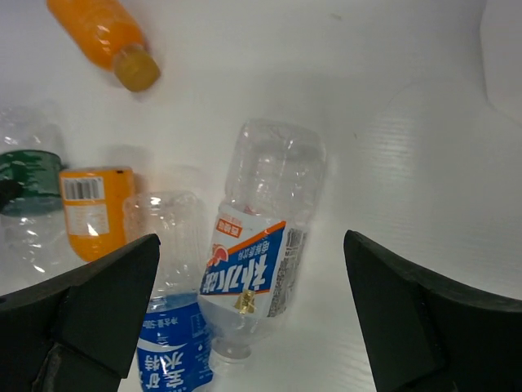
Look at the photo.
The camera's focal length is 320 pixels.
Distance the end effector must still advance to draw level with the orange bottle near (108, 34)? Give it in cm.
23.6

Say whether the arm needs to shift left or right to align with the orange bottle near (108, 34).
left

